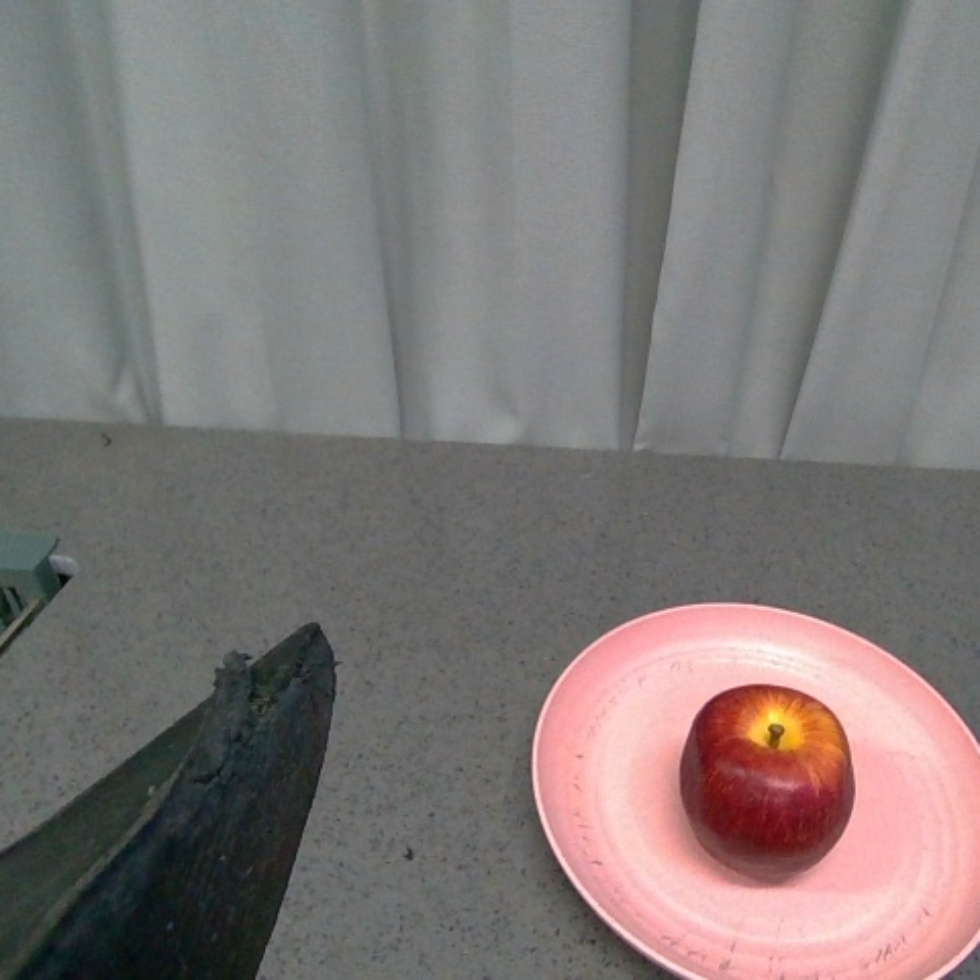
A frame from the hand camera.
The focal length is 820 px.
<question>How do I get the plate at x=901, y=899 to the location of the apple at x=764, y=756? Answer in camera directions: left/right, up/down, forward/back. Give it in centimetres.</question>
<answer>6.8 cm to the left / 7.4 cm up / 2.5 cm back</answer>
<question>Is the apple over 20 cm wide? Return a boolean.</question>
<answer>false</answer>
